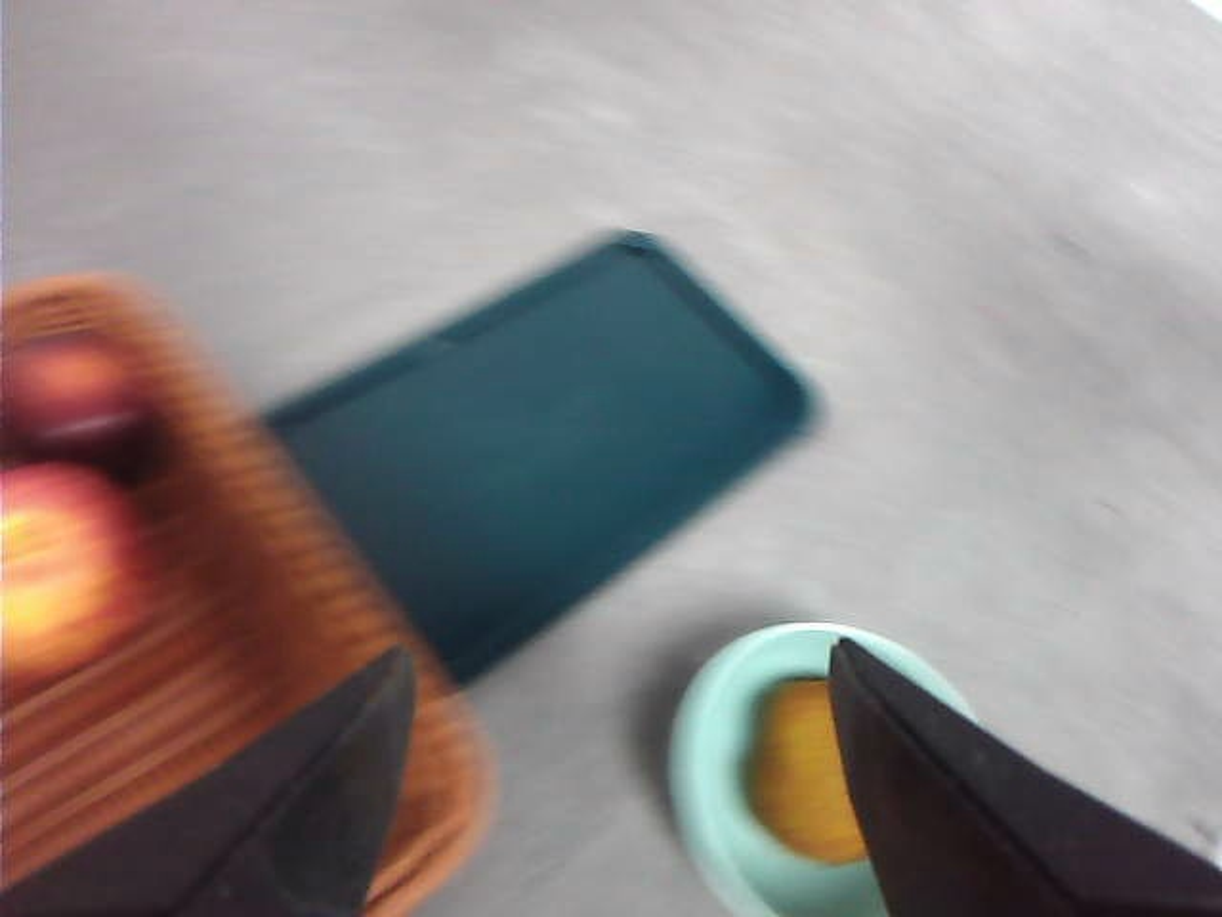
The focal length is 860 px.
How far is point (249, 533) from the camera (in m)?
0.326
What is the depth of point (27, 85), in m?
0.498
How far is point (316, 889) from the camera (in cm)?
9.2
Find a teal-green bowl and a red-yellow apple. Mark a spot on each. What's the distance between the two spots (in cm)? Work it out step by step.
Teal-green bowl: at (749, 868), depth ≈ 35.1 cm
Red-yellow apple: at (69, 530), depth ≈ 30.2 cm
Difference in the image plane ≈ 28.0 cm
Depth difference = 35.1 − 30.2 = 4.9 cm
Straight-line distance = √(difference in the image plane² + depth difference²) = √(28.0² + 4.9²) = 28.4 cm
